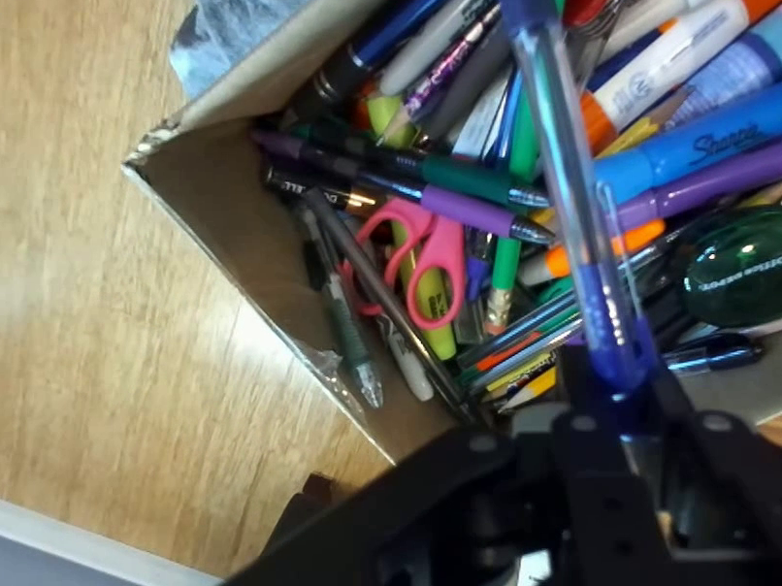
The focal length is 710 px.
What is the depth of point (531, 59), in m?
0.152
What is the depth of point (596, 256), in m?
0.152
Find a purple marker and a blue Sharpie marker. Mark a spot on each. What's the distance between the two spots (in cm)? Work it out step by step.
Purple marker: at (753, 166), depth ~ 26.2 cm
Blue Sharpie marker: at (734, 126), depth ~ 24.9 cm
Difference across the image ~ 1.6 cm
Depth difference = 26.2 - 24.9 = 1.3 cm
Distance = sqrt(difference across the image**2 + depth difference**2) = sqrt(1.6**2 + 1.3**2) = 2.1 cm
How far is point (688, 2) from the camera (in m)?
0.248
